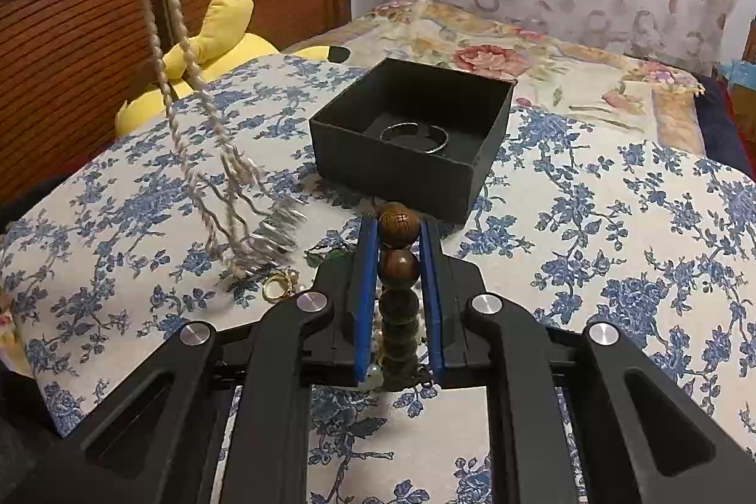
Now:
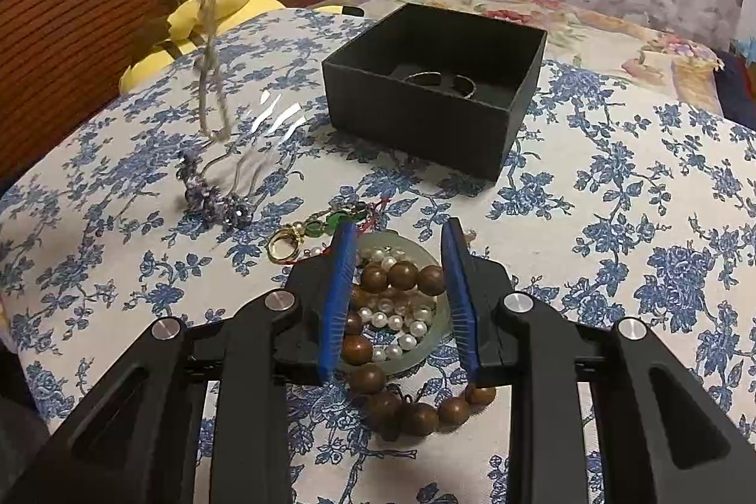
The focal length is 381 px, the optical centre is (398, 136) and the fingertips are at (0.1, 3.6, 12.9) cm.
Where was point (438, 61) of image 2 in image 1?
[416, 110]
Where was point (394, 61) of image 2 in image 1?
[376, 110]
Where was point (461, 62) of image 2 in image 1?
[436, 111]
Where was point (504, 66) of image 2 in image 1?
[475, 117]
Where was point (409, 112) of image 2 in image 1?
[386, 166]
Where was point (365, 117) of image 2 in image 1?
[347, 169]
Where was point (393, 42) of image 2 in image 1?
[374, 95]
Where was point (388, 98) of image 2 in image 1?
[367, 154]
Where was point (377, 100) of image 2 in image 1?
[358, 155]
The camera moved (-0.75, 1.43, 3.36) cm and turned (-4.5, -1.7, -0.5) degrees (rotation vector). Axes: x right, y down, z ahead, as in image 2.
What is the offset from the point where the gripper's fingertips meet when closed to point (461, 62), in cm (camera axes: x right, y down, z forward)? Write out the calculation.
In image 1: (436, 111)
Lens distortion: too large to triangulate
Depth ≈ 33.0 cm
Right of the camera = (x − centre x) × depth ÷ focal length = (461 − 398) × 33.0 ÷ 381 = 5.5 cm
Down from the camera = (y − centre y) × depth ÷ focal length = (62 − 136) × 33.0 ÷ 381 = -6.4 cm
From the fingertips = (right, down, depth) − fingertips = (5.5, -6.4, 33.0) − (0.1, 3.6, 12.9) = (5.4, -10.0, 20.1) cm
Between the fingers? no
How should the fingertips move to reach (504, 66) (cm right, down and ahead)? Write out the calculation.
In image 1: (475, 117)
Lens distortion: too large to triangulate
Depth ≈ 31.2 cm
Right of the camera ≈ 9.0 cm
Down from the camera ≈ -5.9 cm
From the fingertips = (right, down, depth) − fingertips = (9.0, -5.9, 31.2) − (0.1, 3.6, 12.9) = (8.9, -9.5, 18.3) cm
Between the fingers? no
